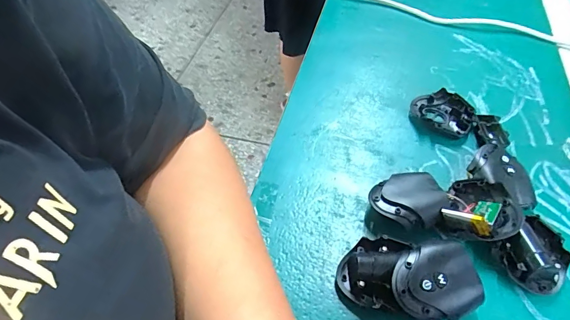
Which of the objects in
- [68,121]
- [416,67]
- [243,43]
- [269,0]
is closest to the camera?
[68,121]

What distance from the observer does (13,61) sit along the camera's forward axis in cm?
16.4

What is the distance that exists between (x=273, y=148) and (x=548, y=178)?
0.833ft

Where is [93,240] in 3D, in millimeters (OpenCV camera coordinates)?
(-85, 36, 177)

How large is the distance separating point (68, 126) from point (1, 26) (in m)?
0.050

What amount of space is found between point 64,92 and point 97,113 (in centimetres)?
2.2

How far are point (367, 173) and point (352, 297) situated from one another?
0.117 m

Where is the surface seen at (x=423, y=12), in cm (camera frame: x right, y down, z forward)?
(18.7, -19.9, 49.5)

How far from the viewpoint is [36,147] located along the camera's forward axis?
0.575 ft

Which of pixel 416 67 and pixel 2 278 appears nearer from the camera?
pixel 2 278

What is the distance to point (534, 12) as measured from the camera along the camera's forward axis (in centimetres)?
49.5

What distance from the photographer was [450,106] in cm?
38.0

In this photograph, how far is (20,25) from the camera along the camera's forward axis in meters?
0.165

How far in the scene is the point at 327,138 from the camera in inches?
14.61

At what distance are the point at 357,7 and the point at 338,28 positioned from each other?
2.37 inches

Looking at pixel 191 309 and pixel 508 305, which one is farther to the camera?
pixel 508 305

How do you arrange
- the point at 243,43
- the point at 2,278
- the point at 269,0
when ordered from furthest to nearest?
the point at 243,43 > the point at 269,0 > the point at 2,278

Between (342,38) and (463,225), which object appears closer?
(463,225)

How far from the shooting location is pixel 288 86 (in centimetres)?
153.9

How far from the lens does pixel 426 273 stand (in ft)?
0.829

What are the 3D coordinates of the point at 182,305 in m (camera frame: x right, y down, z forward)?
(-0.060, 0.086, 0.234)

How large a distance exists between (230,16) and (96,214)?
1864mm

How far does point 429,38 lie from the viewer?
47.7 cm
